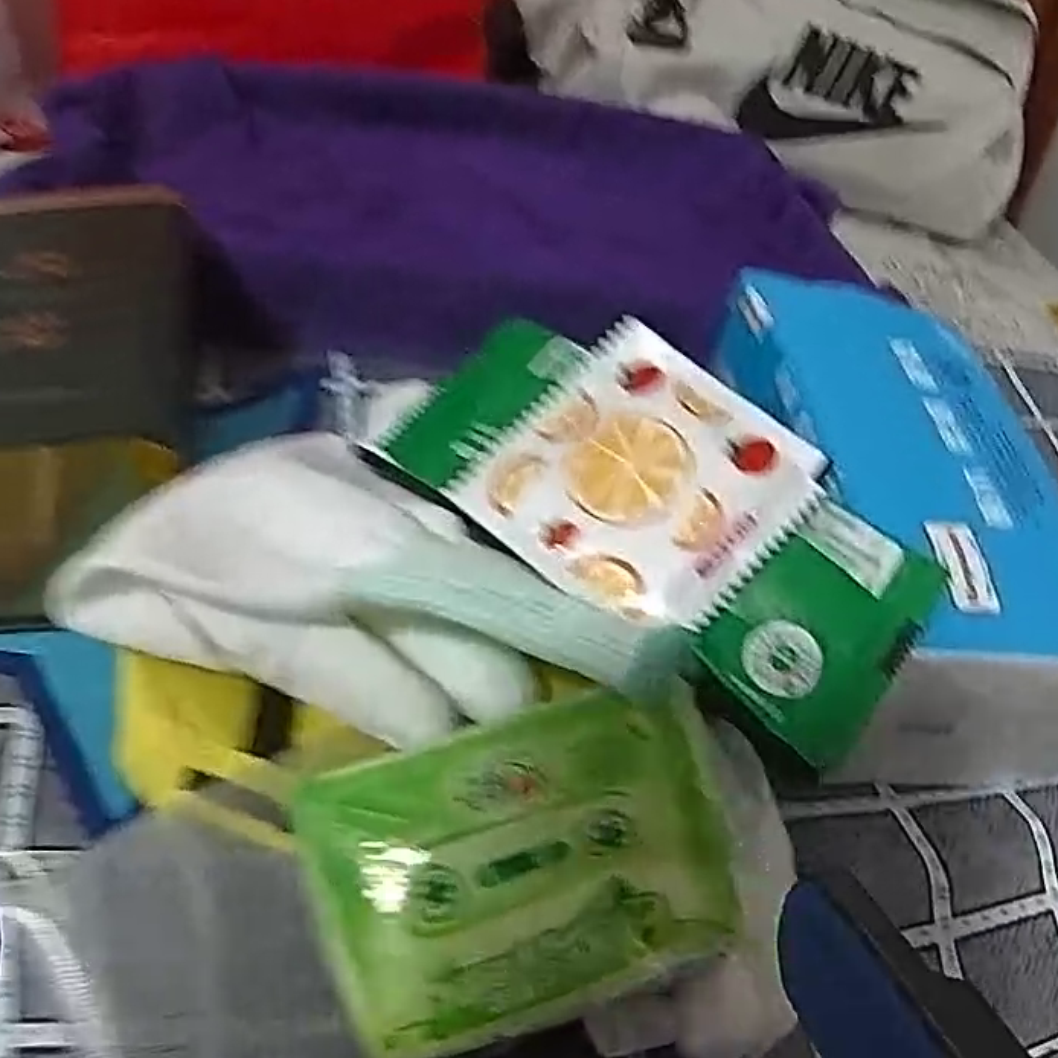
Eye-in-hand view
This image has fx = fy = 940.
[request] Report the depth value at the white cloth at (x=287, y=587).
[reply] 16.8 cm
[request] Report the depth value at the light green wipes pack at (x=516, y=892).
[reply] 15.2 cm
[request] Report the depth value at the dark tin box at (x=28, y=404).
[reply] 18.8 cm
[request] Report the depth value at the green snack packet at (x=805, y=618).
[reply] 18.5 cm
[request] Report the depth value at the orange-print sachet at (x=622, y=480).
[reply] 19.8 cm
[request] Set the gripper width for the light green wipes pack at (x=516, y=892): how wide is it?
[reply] 7.6 cm
